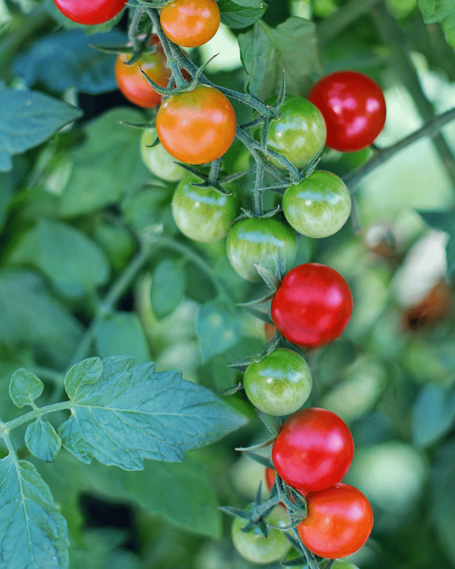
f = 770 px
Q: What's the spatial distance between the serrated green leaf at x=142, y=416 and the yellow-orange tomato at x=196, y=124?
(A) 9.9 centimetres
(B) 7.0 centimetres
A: A
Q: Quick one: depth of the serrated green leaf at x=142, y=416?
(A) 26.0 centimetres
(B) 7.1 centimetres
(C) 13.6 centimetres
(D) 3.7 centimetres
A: A
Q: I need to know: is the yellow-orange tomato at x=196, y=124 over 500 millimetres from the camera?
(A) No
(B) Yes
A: A
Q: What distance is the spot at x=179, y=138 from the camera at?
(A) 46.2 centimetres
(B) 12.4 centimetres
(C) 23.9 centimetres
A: C
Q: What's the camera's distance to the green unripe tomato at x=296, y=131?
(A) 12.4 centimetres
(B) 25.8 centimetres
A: B
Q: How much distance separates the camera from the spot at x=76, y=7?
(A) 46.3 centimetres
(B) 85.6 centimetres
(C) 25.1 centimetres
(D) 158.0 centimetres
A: C
